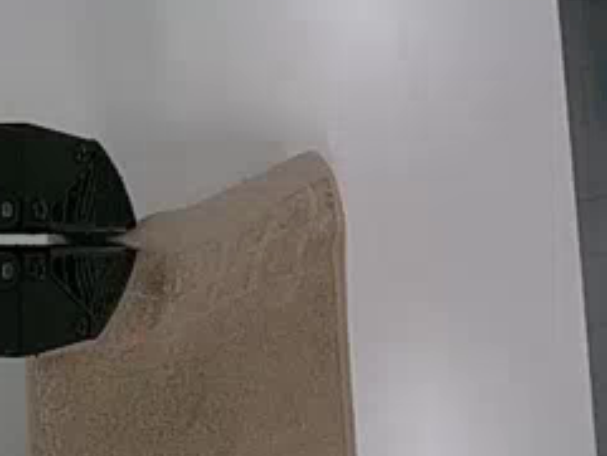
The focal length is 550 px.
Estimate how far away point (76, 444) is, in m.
0.252
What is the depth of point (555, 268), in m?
0.414
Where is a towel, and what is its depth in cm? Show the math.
Pixel: (212, 432)
Edges: (28, 367), (345, 347)
Size in the image = √((345 - 28)² + (367 - 347)²) = 318 px
Actual size ≈ 16.6 cm
Depth = focal length × actual size / size in the image = 550 × 16.6 / 318 = 28.7 cm
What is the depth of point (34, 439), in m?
0.246
